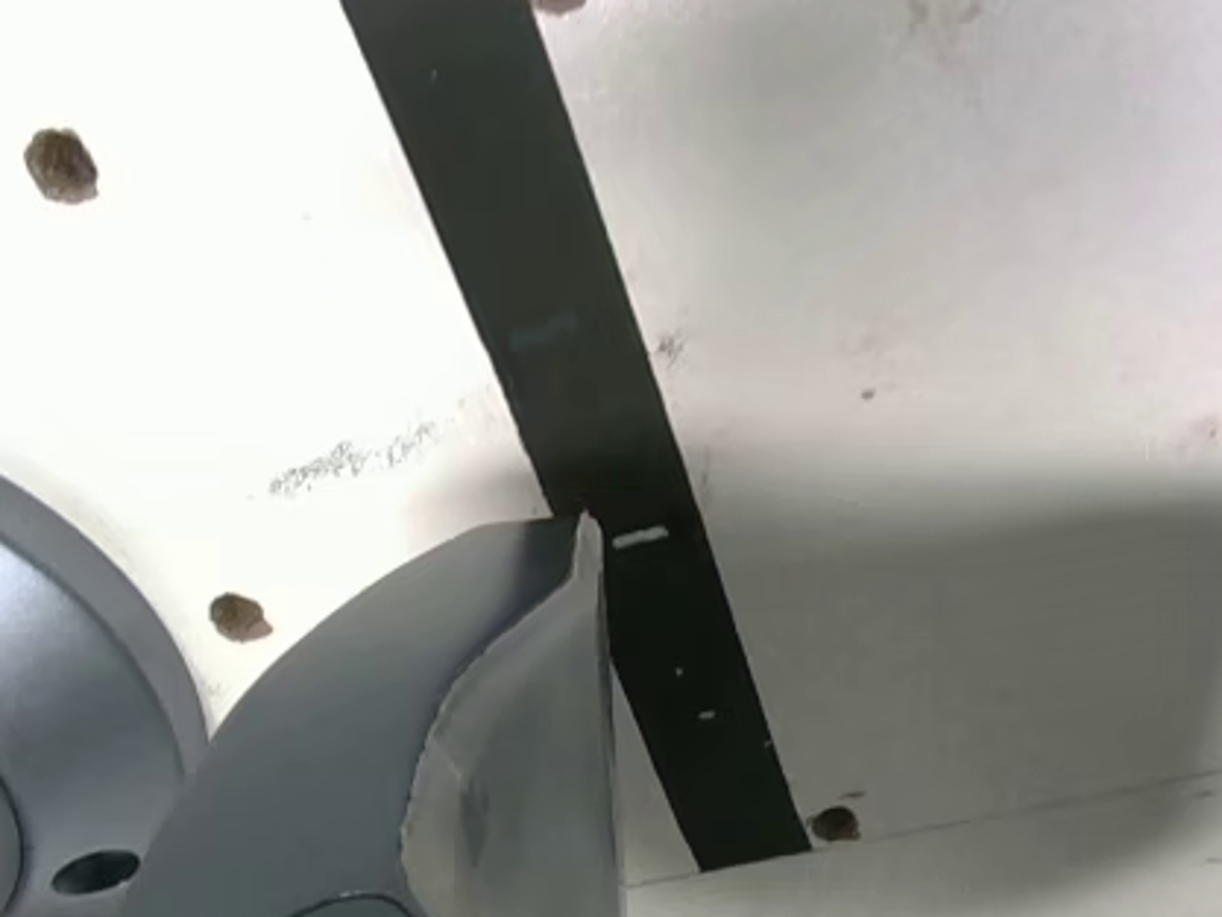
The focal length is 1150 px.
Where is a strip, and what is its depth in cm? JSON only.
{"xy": [435, 1], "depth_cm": 12.6}
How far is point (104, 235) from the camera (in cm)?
14.2
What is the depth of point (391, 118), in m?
0.133
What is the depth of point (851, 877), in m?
0.202
